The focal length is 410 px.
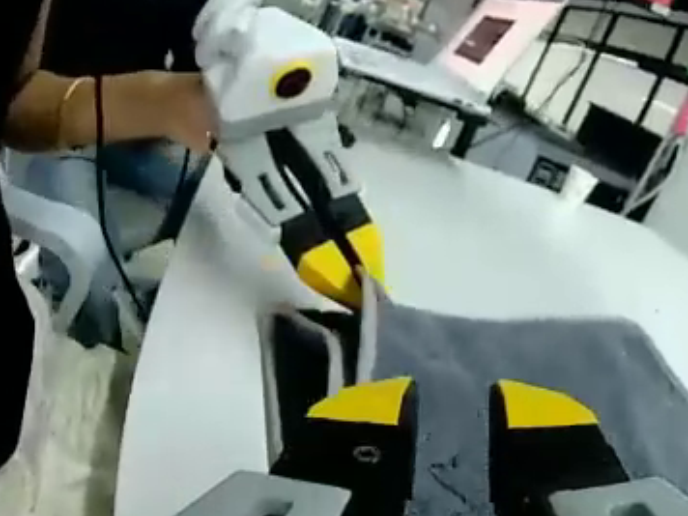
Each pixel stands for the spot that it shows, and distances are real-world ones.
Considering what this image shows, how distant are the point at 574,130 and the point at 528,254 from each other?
12.946 ft

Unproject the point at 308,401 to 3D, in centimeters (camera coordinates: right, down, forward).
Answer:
(-2.2, 7.6, 20.9)

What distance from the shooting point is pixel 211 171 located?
400 mm

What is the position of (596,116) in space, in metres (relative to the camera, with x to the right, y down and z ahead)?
(2.284, -1.268, 3.064)

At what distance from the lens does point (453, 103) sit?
1.974 feet

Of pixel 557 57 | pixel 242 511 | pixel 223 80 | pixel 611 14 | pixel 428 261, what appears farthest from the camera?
pixel 557 57

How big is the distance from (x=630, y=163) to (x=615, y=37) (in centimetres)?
176.7

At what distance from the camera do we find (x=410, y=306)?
32.2 centimetres

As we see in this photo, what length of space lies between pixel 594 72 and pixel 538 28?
396.6cm

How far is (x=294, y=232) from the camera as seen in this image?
22.8 centimetres

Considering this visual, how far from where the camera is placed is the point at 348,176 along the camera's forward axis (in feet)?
0.829

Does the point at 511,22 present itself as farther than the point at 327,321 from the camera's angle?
Yes

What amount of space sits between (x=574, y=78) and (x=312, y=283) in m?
4.692

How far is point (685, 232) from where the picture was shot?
76.08 inches

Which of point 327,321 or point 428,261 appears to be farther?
point 428,261

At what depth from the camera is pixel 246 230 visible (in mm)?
336

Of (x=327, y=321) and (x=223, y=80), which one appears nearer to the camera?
(x=223, y=80)

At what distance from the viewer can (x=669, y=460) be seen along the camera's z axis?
19.7 cm

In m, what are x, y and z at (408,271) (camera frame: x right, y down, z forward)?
(0.058, 0.013, 0.368)

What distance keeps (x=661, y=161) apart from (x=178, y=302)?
9.315ft

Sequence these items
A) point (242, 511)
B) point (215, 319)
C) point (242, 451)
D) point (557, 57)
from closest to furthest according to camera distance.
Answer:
1. point (242, 511)
2. point (242, 451)
3. point (215, 319)
4. point (557, 57)

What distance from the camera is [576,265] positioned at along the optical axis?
20.16 inches

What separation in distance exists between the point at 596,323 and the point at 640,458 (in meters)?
0.154
